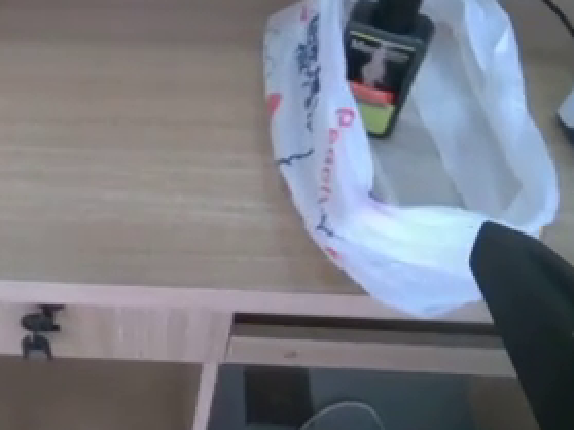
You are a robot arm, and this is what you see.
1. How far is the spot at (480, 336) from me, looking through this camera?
About 59.5cm
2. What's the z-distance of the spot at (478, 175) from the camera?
About 55.4cm
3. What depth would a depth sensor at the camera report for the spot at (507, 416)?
About 109.3cm
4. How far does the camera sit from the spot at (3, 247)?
About 45.1cm
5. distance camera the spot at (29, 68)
About 57.2cm
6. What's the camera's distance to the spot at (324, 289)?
About 48.1cm
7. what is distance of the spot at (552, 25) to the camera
About 72.4cm
